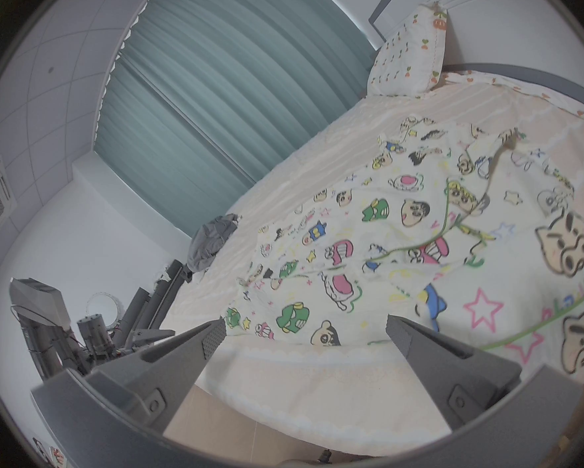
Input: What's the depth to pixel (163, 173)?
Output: approx. 183.0 centimeters
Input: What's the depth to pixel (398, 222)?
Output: approx. 20.0 centimeters
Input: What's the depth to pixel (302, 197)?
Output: approx. 50.3 centimeters
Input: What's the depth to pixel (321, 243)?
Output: approx. 29.2 centimeters
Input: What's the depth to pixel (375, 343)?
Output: approx. 13.5 centimeters
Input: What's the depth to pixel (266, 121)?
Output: approx. 139.0 centimeters
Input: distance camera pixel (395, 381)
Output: approx. 10.1 centimeters
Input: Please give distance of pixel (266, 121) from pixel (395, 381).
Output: approx. 175.1 centimeters
